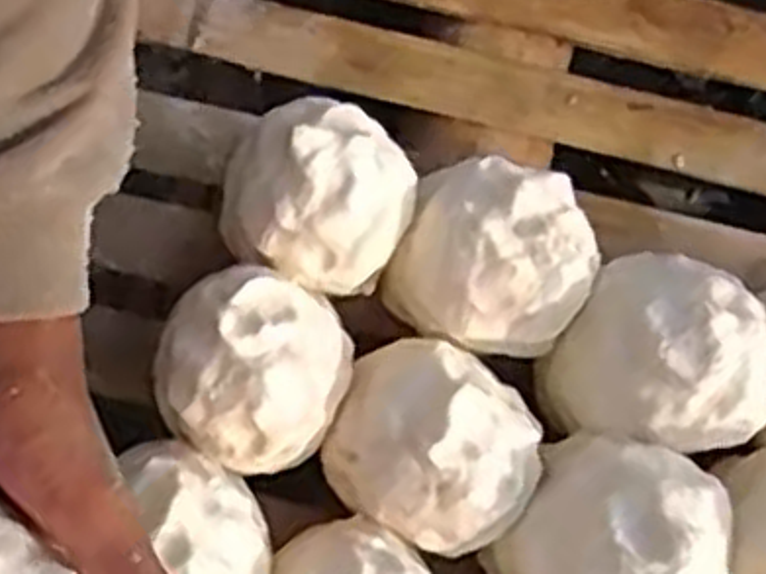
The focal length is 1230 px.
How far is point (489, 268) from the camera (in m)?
0.506
